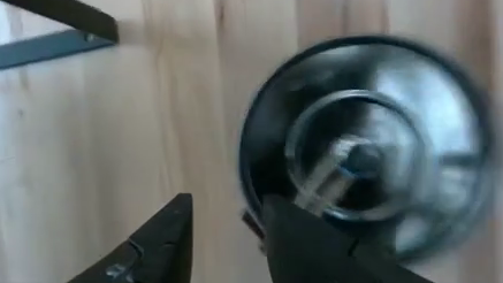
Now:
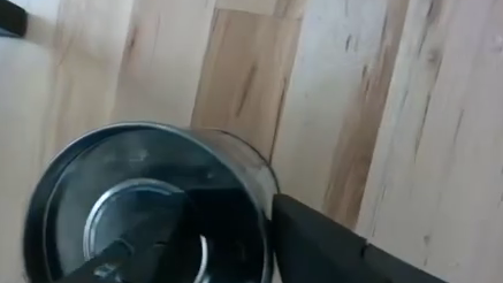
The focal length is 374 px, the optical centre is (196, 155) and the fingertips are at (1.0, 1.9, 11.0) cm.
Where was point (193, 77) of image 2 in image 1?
[290, 26]
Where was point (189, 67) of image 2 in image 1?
[283, 18]
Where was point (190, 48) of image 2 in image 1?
[279, 2]
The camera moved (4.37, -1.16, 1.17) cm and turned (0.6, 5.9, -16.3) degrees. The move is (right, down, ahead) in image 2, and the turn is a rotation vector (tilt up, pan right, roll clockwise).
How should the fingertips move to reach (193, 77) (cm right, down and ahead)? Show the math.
In image 1: (290, 26)
Lens distortion: small
Without the rotation = (290, 26) rotated by (-0.6, -5.9, 16.3) degrees = (281, 59)
Disparity in x = 281 − 193 = 88 px
Pixels from centre = 281 − 196 = 85 px
Depth = (focal length × move right − pixels from centre × move ahead) / disparity = (374 × 4.37 − 85 × 1.17) / 88 = (1634.38 − 99.45) / 88 = 1534.93 / 88 = 17.4 cm
Right of the camera = (x − centre x) × depth / focal length = (193 − 196) × 17.4 / 374 = -0.1 cm
Down from the camera = (y − centre y) × depth / focal length = (77 − 155) × 17.4 / 374 = -3.6 cm
Offset = (right, down, depth) − fingertips = (-0.1, -3.6, 17.4) − (1.0, 1.9, 11.0) = (-1.1, -5.5, 6.4) cm
Would closing now pinch that exact spot? no
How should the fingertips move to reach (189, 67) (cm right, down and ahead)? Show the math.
In image 1: (283, 18)
Lens distortion: small
Without the rotation = (283, 18) rotated by (-0.6, -5.9, 16.3) degrees = (277, 49)
Disparity in x = 277 − 189 = 88 px
Pixels from centre = 277 − 196 = 81 px
Depth = (focal length × move right − pixels from centre × move ahead) / disparity = (374 × 4.37 − 81 × 1.17) / 88 = (1634.38 − 94.77) / 88 = 1539.61 / 88 = 17.5 cm
Right of the camera = (x − centre x) × depth / focal length = (189 − 196) × 17.5 / 374 = -0.3 cm
Down from the camera = (y − centre y) × depth / focal length = (67 − 155) × 17.5 / 374 = -4.1 cm
Offset = (right, down, depth) − fingertips = (-0.3, -4.1, 17.5) − (1.0, 1.9, 11.0) = (-1.3, -6.0, 6.5) cm
Would closing now pinch that exact spot? no
